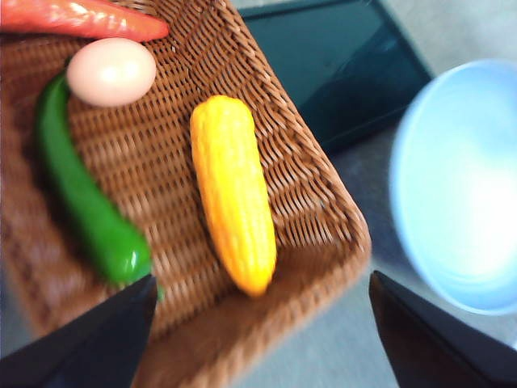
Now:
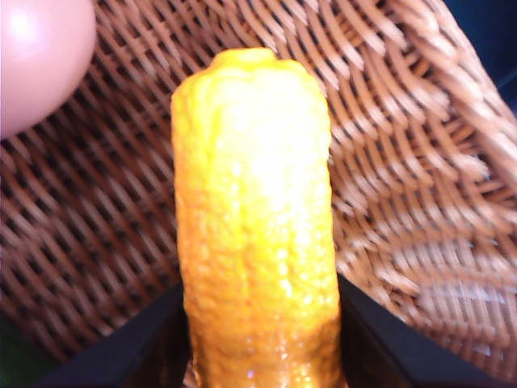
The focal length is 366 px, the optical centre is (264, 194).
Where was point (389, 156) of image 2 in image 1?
[282, 145]
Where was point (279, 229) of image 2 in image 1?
[232, 136]
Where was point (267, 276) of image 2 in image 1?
[227, 150]
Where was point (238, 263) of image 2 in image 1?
[217, 145]
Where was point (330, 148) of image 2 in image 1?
[257, 146]
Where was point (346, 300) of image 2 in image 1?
on the gripper
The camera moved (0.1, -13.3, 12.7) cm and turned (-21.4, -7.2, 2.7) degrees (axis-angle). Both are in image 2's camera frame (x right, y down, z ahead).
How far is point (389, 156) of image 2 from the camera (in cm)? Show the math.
Match in image 1: (282, 145)
Lens distortion: small
With the camera's turn undone = (282, 145) rotated by (21.4, 7.2, -2.7) degrees = (329, -13)
Disparity in y = -13 - 156 = -169 px
Pixels from centre = -13 - 194 = -207 px
Depth = (focal length * move down - pixels from centre * move ahead) / disparity = (366 * (-13.3) - (-207) * 12.7) / (-169) = (-4867.8 - (-2628.9)) / (-169) = -2238.9 / (-169) = 13.2 cm
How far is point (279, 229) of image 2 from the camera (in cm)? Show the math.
Match in image 1: (232, 136)
Lens distortion: small
With the camera's turn undone = (232, 136) rotated by (21.4, 7.2, -2.7) degrees = (271, -20)
Disparity in y = -20 - 229 = -249 px
Pixels from centre = -20 - 194 = -214 px
Depth = (focal length * move down - pixels from centre * move ahead) / disparity = (366 * (-13.3) - (-214) * 12.7) / (-249) = (-4867.8 - (-2717.8)) / (-249) = -2150 / (-249) = 8.6 cm
